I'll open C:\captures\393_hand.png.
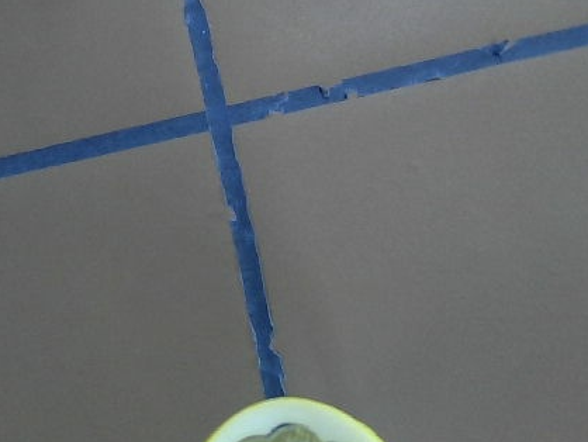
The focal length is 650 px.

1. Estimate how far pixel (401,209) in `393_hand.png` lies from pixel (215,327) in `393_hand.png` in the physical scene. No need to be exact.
95 millimeters
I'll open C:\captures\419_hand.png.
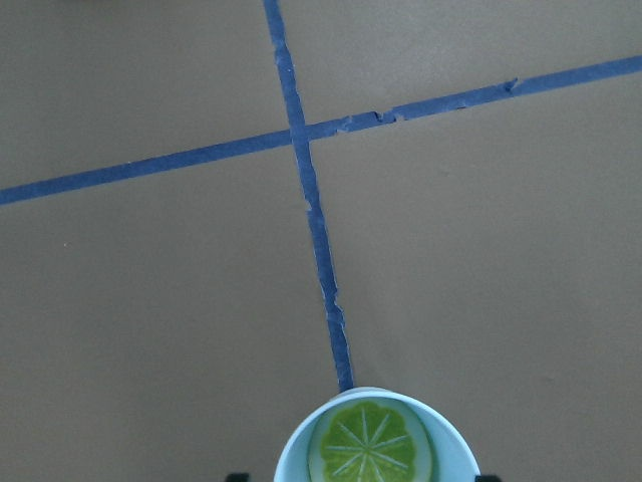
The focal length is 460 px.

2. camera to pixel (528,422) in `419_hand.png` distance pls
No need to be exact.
247 millimeters
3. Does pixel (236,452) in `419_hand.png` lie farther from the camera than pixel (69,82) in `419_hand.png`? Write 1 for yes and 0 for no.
0
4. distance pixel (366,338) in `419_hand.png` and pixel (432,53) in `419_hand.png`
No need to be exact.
175 millimeters
